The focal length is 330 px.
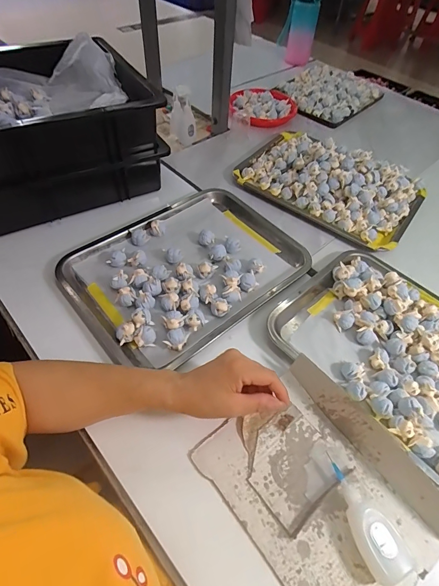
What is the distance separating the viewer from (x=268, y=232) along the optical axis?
2.039ft

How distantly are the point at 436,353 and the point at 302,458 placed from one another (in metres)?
0.236

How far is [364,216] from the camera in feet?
2.102

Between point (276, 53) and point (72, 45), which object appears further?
point (276, 53)

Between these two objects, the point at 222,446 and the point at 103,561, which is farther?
the point at 222,446

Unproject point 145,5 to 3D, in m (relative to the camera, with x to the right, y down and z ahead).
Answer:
(-0.186, -0.727, 0.841)

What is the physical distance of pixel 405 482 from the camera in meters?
0.360

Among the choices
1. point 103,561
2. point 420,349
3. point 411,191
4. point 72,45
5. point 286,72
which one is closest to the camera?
point 103,561

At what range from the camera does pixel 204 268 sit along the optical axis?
0.516 metres

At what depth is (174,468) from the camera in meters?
0.370

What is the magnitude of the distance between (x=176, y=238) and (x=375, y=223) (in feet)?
1.234

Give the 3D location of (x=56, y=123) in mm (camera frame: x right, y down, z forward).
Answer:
(-230, -239, 467)

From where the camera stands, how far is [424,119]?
39.93 inches

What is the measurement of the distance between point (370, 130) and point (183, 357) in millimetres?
859

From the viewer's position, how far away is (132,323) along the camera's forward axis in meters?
0.452

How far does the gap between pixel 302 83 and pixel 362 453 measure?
101.5cm

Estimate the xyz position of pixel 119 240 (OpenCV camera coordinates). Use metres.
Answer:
(-0.167, -0.088, 0.559)

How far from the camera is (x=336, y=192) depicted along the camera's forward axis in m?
0.653

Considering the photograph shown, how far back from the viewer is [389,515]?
0.358 m

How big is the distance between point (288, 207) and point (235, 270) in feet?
0.772

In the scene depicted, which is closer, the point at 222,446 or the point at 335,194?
the point at 222,446

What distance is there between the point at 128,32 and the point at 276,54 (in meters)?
0.640

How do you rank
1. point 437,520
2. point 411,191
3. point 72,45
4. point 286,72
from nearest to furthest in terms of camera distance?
1. point 437,520
2. point 72,45
3. point 411,191
4. point 286,72
